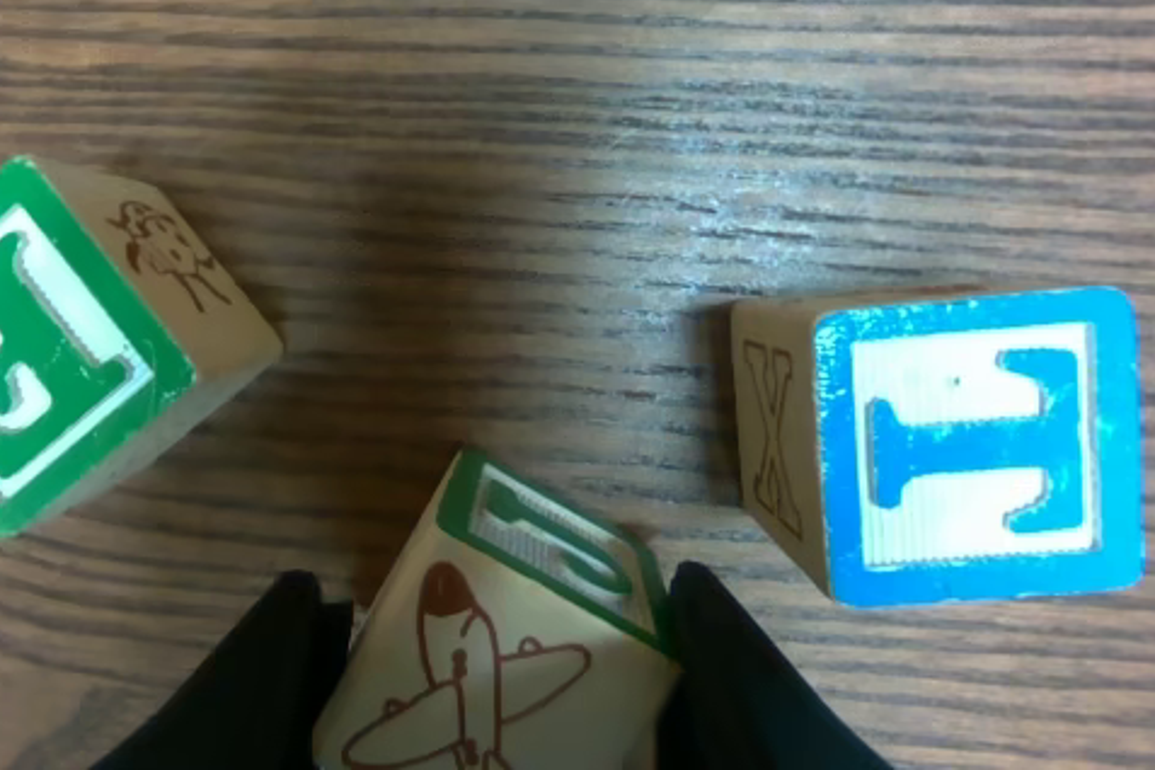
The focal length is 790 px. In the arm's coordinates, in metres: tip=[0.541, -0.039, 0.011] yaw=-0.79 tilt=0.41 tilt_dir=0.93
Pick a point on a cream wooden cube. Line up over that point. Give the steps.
Cream wooden cube: at (512, 669)
Where the gripper would land: (461, 614)
Gap right in the picture ≈ 0.006 m
Gap up in the picture ≈ 0.006 m, after correcting for the viewing angle (in raw pixels, the point is below the landing spot)
Picture right, in the arm's axes = (cos(yaw), sin(yaw)) = (cos(-0.79), sin(-0.79)) = (0.704, -0.710)
Picture up, in the arm's axes = (-sin(yaw), cos(yaw)) = (0.710, 0.704)
Move = gap right · picture right + gap up · picture up = 0.006 · (0.704, -0.710) + 0.006 · (0.710, 0.704) = (0.008, 0.000) m
New position = tip + move = (0.541, -0.039) + (0.008, 0.000) = (0.549, -0.039) m
Length of the move = √(0.008² + 0.000²) = 0.008 m
Lined up to begin with (within 0.02 m)? 0.008 < 0.02, so yes
